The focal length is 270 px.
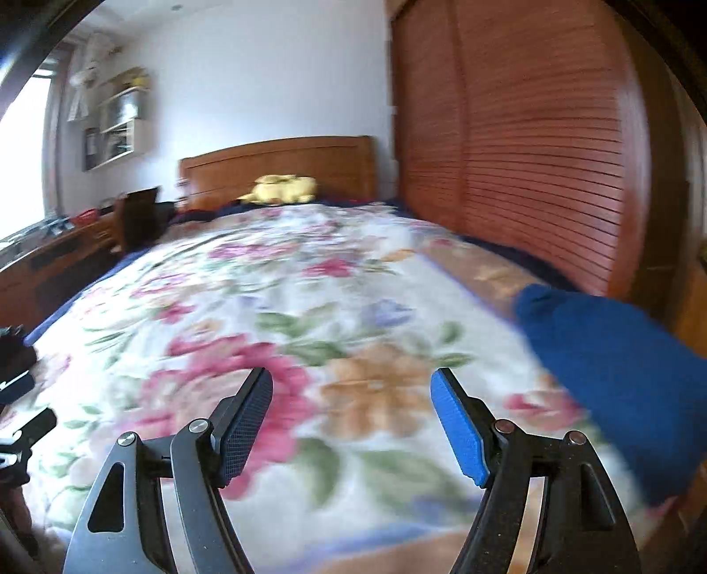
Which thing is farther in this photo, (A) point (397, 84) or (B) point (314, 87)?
(B) point (314, 87)

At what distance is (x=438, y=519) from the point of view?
0.154m

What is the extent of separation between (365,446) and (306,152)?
6.411 ft

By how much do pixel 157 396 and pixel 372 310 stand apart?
0.359 metres

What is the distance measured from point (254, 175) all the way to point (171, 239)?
0.831 meters

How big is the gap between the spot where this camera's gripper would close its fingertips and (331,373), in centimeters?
20.1

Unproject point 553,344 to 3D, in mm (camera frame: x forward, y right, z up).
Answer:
(300, 278, -59)

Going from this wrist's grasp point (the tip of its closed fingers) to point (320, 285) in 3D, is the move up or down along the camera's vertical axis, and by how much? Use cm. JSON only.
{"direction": "up", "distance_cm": 6.9}

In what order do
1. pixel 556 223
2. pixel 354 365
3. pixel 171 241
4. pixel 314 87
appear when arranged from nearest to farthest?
pixel 354 365 → pixel 556 223 → pixel 171 241 → pixel 314 87

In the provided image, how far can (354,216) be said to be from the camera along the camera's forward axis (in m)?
1.268

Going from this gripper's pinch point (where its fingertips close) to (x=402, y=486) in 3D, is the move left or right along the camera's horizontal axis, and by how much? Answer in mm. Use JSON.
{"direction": "right", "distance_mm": 41}

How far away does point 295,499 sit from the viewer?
0.176 meters

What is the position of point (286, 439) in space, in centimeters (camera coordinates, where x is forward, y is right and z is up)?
(23.2, -6.2, -13.2)

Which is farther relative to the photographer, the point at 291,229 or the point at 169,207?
the point at 169,207

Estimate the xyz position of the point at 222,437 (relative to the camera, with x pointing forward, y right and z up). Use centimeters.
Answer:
(6.8, -3.9, -4.1)

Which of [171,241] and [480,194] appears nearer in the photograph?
[480,194]

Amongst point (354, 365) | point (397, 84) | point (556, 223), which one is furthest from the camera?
point (397, 84)

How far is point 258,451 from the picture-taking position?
0.713ft

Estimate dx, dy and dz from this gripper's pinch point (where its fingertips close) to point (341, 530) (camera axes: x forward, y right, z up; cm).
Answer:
(2.3, -0.9, -13.5)

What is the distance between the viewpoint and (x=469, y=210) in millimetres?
946

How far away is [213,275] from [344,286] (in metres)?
0.358

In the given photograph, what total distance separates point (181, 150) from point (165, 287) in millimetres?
1732

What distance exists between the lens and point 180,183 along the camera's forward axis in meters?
1.624

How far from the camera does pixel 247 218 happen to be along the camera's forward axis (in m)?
1.424

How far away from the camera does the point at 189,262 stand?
2.523 feet

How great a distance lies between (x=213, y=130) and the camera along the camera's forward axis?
1573 mm

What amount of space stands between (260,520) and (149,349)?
1.120ft
